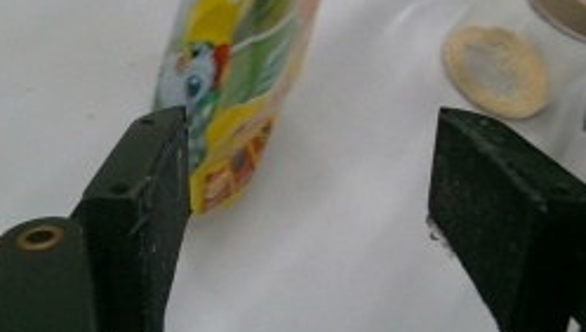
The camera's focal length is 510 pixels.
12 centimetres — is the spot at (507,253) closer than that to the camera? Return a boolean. True
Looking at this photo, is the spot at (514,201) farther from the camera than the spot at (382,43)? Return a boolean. False
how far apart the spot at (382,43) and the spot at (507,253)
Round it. 28 centimetres
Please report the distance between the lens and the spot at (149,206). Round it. 7 centimetres
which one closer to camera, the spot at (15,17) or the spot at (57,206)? The spot at (57,206)
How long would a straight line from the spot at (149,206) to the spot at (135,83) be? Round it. 21 centimetres
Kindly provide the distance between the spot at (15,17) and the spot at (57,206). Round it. 11 centimetres
